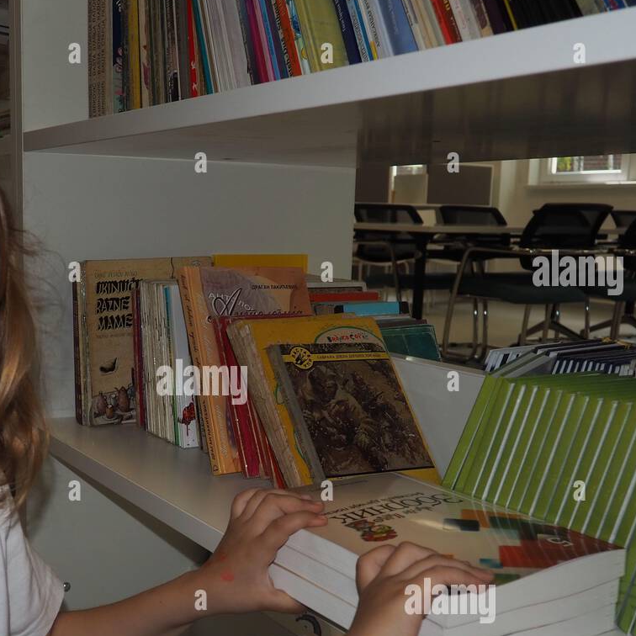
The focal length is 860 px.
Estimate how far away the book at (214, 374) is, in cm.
116.3
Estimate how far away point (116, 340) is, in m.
1.354
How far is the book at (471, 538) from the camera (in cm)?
72.4
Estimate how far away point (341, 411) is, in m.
0.991
